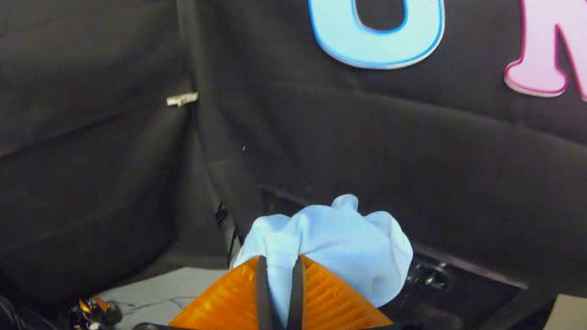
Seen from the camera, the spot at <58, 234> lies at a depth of 0.724m.
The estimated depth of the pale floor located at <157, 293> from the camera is 1.090m.
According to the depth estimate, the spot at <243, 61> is 0.779m from the camera.
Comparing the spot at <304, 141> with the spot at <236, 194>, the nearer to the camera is the spot at <304, 141>.
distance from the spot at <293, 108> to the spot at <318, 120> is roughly 0.086m
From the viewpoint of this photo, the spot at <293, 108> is 0.745m away.
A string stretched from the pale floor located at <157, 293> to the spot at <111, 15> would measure 1.348m.
